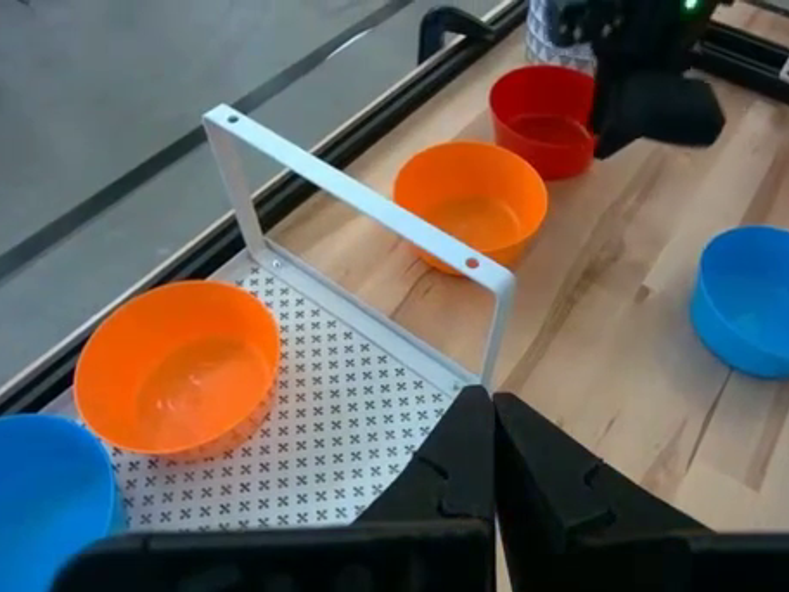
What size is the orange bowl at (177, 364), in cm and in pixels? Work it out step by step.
Actual size ≈ 11.1 cm
Opposite edges: (162, 455), (191, 282)
Size in the image = √((191 − 162)² + (455 − 282)²) = 175 px
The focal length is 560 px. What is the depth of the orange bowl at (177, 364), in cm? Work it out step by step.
Distance = focal length × actual size ÷ size in the image = 560 × 11.1 ÷ 175 = 35.5 cm
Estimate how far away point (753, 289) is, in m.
0.439
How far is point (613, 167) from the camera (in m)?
0.523
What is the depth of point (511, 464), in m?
0.083
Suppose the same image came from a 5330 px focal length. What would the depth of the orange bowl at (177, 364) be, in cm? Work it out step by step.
Distance = focal length × actual size ÷ size in the image = 5330 × 11.1 ÷ 175 = 338.1 cm
